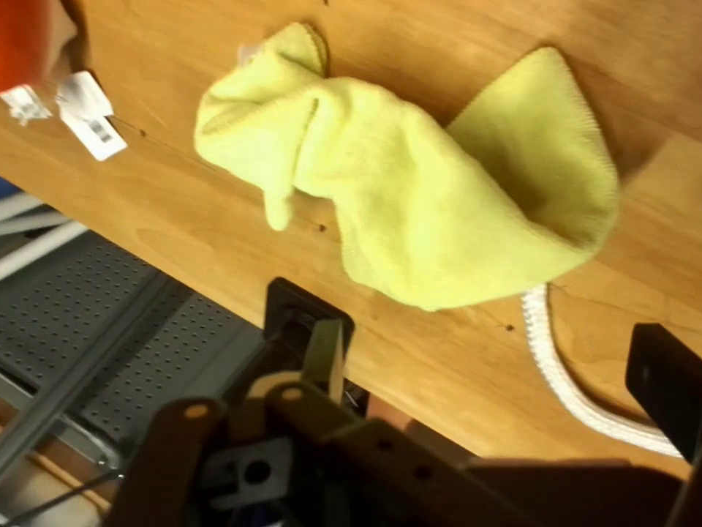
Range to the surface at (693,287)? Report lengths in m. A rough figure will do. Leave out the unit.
0.25
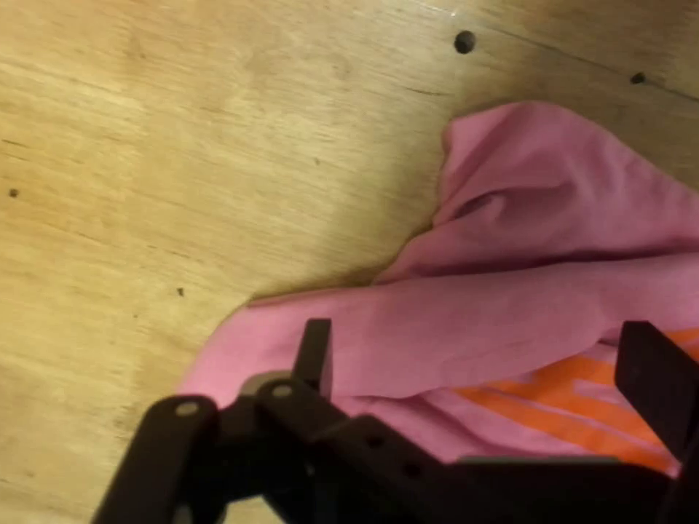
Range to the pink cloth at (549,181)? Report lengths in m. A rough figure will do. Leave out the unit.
0.22
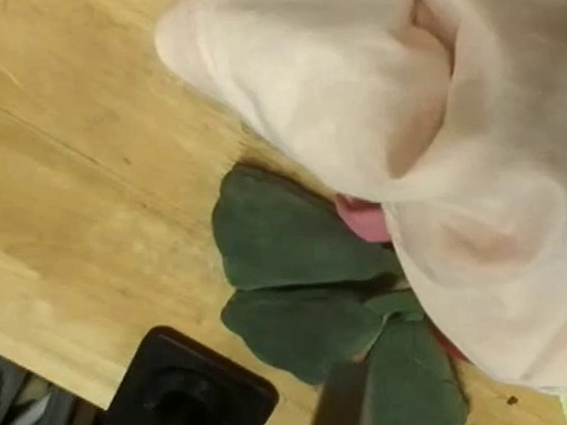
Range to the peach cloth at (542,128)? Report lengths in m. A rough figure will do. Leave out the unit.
0.23
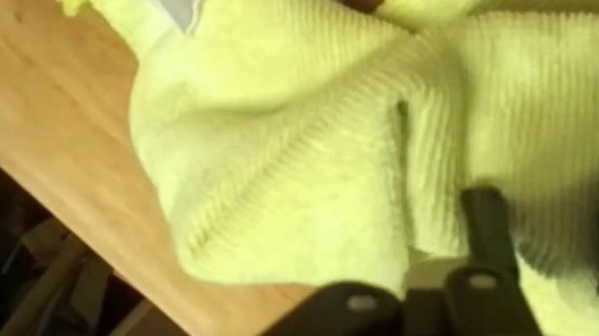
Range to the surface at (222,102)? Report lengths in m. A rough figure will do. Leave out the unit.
0.22
